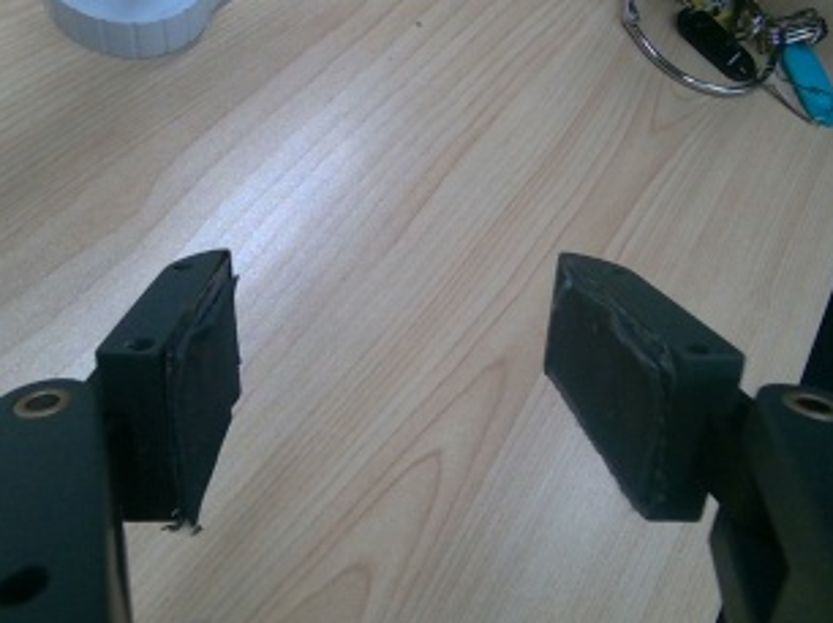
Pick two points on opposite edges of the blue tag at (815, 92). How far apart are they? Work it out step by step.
Actual size: about 4.7 cm
Endpoints: (793, 43), (832, 127)
Size in the image = sqrt((832 - 793)^2 + (127 - 43)^2) = 93 px
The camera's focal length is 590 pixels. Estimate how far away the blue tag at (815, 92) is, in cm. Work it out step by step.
Depth = focal length * actual size / size in the image = 590 * 4.7 / 93 = 29.8 cm
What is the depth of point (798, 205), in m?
0.261
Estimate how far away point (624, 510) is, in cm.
18.7
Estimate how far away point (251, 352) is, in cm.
17.9
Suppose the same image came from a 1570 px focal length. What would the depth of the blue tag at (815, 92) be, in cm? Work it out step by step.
Depth = focal length * actual size / size in the image = 1570 * 4.7 / 93 = 79.3 cm
